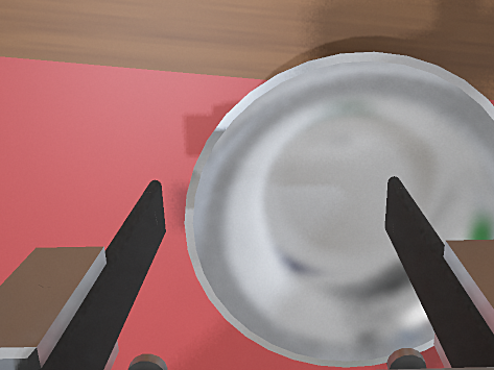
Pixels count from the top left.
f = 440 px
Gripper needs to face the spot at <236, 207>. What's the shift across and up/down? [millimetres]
16 mm to the left / 21 mm down
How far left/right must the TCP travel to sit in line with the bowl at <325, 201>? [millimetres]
21 mm to the right
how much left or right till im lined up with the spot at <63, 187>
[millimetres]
89 mm to the left
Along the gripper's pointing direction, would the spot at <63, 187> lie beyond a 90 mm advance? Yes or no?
no
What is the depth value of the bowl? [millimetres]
185 mm
